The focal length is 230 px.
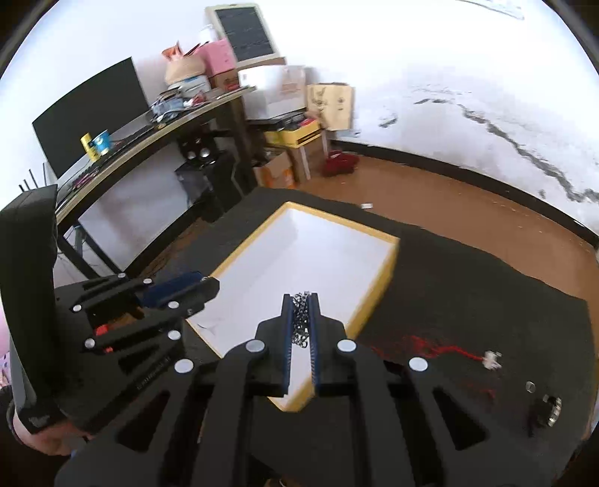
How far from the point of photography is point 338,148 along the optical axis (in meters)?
1.73

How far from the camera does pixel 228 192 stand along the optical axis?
1.20 m

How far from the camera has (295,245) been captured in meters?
0.53

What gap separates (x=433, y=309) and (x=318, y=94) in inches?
59.63

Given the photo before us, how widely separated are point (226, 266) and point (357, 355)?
359 mm

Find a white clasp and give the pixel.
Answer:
(492, 360)

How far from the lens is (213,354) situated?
37.9 centimetres

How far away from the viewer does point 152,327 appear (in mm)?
104

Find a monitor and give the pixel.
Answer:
[94,112]

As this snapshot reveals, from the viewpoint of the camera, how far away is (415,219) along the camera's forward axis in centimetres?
111.7

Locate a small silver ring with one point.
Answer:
[531, 387]

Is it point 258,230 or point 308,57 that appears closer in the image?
point 258,230

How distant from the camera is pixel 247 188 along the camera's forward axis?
129.5 centimetres

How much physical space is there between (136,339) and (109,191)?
133.8 cm

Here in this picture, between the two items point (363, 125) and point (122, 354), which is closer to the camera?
point (122, 354)

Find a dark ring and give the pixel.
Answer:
(549,410)

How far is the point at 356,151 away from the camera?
165.0 cm

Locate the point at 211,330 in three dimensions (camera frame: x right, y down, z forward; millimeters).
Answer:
(-175, 168, 407)

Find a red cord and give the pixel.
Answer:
(442, 350)

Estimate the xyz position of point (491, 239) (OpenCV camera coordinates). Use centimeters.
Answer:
(102.5, -3.3, 91.3)

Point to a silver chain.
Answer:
(300, 318)

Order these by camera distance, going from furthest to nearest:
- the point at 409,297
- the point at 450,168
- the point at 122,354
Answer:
1. the point at 450,168
2. the point at 409,297
3. the point at 122,354

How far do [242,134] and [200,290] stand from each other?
3.267 ft
